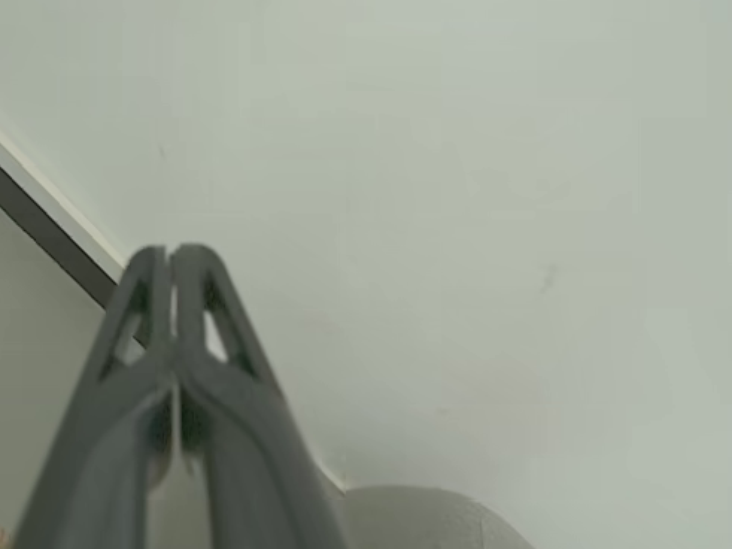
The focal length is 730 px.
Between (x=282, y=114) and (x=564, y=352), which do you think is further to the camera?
(x=564, y=352)

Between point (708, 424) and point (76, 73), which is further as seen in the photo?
point (708, 424)

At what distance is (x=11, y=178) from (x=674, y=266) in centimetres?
68.3

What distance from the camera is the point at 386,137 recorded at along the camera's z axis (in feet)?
2.353

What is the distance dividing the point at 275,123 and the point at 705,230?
1.408 ft

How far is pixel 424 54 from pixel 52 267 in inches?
18.05

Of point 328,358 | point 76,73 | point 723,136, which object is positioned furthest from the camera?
point 328,358

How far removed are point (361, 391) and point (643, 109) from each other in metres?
0.443

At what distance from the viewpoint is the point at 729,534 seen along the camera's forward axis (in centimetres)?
113.6

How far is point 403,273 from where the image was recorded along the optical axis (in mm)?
826

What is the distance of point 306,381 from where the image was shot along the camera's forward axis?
932 mm

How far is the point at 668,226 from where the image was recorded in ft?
2.638

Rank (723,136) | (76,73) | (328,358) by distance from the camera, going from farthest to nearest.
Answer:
1. (328,358)
2. (723,136)
3. (76,73)

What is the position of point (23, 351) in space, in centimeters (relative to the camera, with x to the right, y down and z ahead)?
(-34.4, 8.3, 69.5)

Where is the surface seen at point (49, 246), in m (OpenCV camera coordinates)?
(-0.352, -0.028, 0.773)

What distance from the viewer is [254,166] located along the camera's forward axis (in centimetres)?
72.6

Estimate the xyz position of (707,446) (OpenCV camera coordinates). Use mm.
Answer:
(392, 201, 1019)

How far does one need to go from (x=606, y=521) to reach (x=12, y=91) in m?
0.945

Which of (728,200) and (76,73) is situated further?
(728,200)

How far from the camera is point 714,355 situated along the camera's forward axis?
92.1cm

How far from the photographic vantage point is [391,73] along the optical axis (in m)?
0.675

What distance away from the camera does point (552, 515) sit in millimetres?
1113

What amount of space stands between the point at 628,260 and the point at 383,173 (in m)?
0.266
